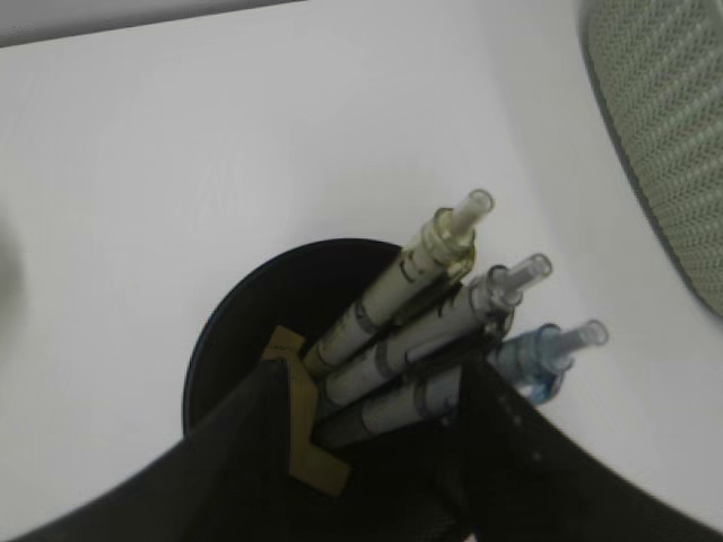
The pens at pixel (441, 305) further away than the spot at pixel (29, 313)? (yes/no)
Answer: No.
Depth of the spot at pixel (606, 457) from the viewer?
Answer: About 23.6 centimeters.
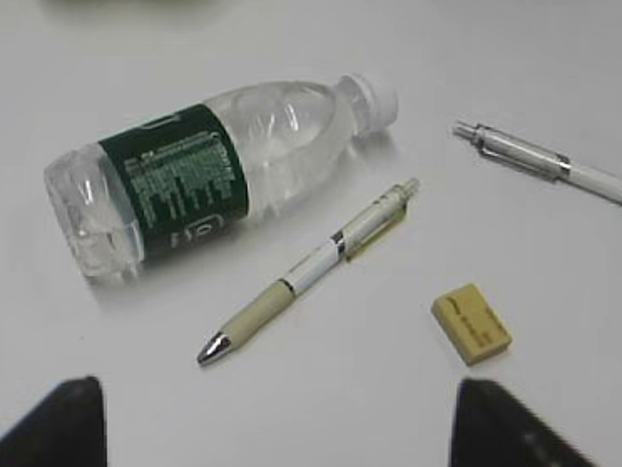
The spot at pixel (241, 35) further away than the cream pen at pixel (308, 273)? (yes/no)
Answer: Yes.
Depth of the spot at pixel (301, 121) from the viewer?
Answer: About 39.4 centimeters.
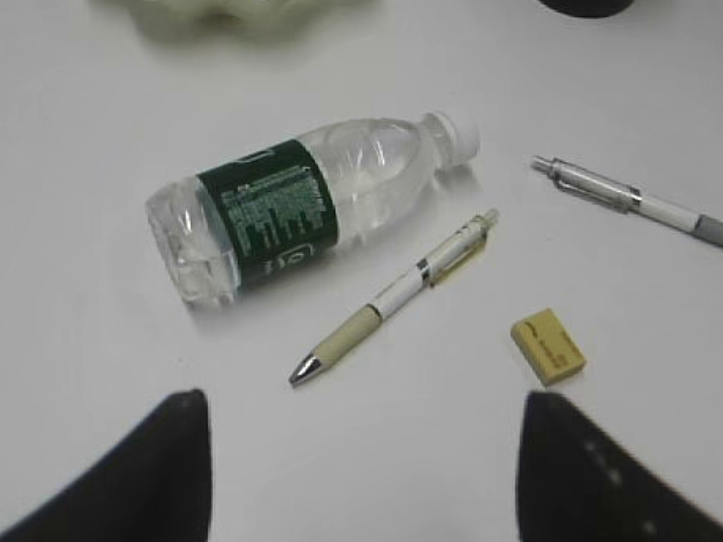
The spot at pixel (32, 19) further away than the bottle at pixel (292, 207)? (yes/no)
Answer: Yes.
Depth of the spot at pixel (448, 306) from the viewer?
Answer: About 39.8 centimeters.
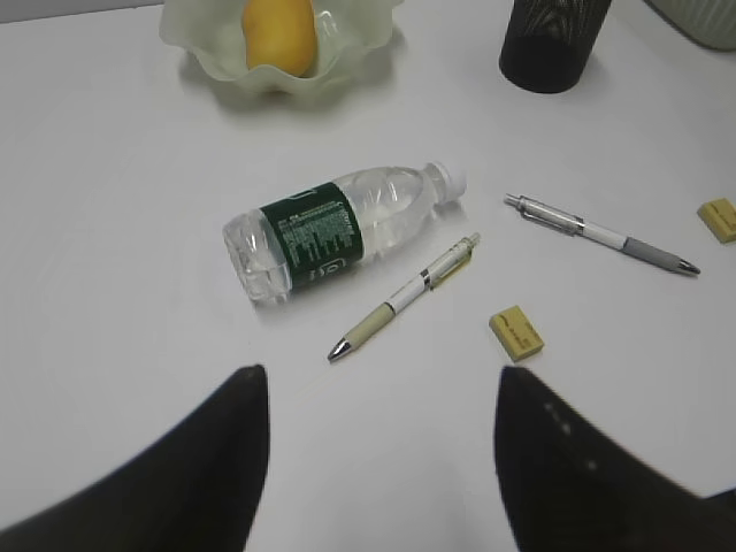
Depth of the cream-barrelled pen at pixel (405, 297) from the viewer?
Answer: About 39.0 centimeters.
